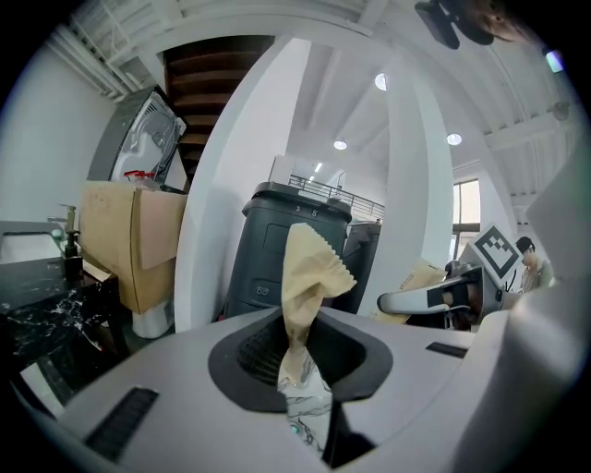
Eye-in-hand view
> Camera-to-spot at <364, 216> range? Measure in m.
5.92 meters
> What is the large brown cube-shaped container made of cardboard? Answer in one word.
Box
> does the dark grey machine at <263, 246> exceed 0.4 meters in distance from the camera
Return a boolean.
true
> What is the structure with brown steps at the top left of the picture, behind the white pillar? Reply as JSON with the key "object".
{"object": "staircase"}
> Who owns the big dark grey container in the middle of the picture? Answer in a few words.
Can't tell from the photo.
> For this image, determine the depth of the spot at <404, 214>. Measure in m.
0.46 meters
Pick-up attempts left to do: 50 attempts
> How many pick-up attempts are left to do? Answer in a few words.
50 attempts
